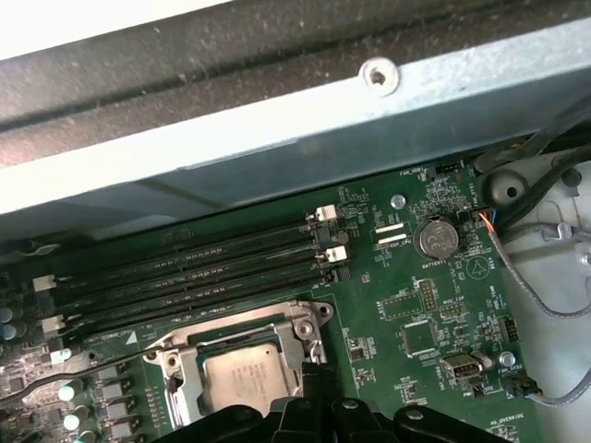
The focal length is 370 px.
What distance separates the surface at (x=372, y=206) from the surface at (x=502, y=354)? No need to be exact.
10 cm
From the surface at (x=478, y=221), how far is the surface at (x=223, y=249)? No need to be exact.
14 cm
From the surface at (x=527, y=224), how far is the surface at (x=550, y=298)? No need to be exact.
4 cm
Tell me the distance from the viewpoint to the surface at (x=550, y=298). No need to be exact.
21 cm
